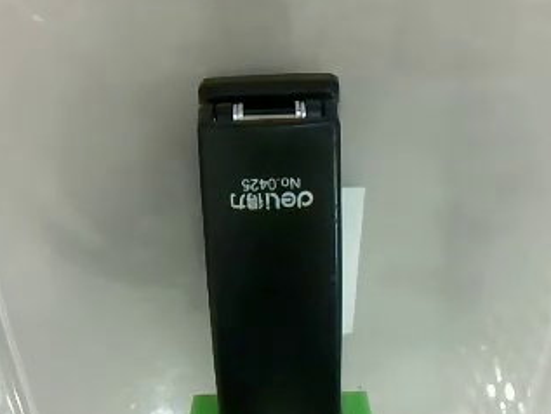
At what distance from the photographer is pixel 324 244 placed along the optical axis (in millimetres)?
129

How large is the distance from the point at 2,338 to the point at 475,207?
0.473 ft

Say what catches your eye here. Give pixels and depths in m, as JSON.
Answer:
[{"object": "stapler", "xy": [275, 329], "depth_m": 0.133}]

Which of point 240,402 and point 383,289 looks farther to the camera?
point 383,289

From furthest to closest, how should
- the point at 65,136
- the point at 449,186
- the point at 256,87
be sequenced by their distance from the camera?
the point at 449,186 > the point at 65,136 > the point at 256,87

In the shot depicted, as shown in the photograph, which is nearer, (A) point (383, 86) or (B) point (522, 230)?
(A) point (383, 86)

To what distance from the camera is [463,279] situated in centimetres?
18.9

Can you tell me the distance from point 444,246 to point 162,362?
0.301 ft

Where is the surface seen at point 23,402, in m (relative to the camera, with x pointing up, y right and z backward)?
(-0.061, -0.080, -0.183)

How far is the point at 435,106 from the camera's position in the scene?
0.163 m

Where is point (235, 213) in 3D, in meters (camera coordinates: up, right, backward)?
(-0.001, -0.008, -0.127)

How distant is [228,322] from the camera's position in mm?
133

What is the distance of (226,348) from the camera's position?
134 millimetres

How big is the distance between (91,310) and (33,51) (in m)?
0.075

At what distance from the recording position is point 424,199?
175mm

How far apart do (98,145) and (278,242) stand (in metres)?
0.056

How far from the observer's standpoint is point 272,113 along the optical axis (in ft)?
0.418

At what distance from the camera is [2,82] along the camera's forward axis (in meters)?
0.142
